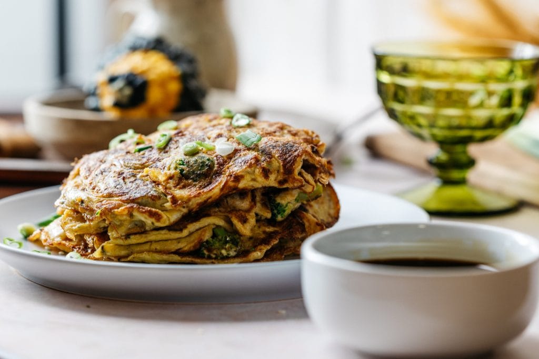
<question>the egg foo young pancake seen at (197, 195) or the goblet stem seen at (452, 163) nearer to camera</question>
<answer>The egg foo young pancake is closer to the camera.</answer>
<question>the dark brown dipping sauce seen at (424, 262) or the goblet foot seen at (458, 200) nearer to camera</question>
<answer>The dark brown dipping sauce is closer to the camera.</answer>
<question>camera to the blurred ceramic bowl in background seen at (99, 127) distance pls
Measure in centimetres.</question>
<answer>Around 77 cm.</answer>
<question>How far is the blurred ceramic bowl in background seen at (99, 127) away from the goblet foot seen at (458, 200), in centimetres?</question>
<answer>Close to 23 cm.</answer>
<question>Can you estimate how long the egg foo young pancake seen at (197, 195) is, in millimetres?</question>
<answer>Approximately 141 mm.</answer>
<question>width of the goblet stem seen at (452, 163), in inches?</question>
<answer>1 in wide.</answer>
